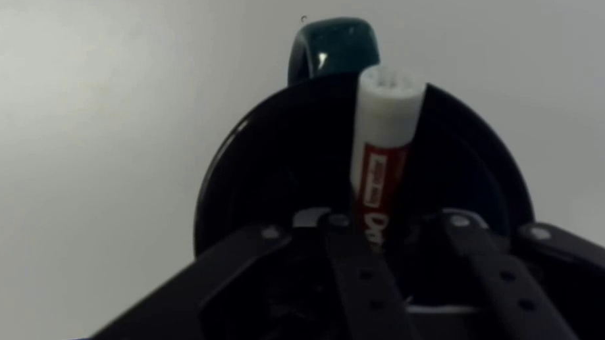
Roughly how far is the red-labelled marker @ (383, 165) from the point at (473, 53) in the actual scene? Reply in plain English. ~0.152 meters
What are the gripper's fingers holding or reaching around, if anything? The fingers are around a white marker with a red label, though it's hard to tell whether they grip it yet.
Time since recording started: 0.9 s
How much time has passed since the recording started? 0.9 s
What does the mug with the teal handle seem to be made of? Glazed ceramic, it seems
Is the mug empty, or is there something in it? Not empty
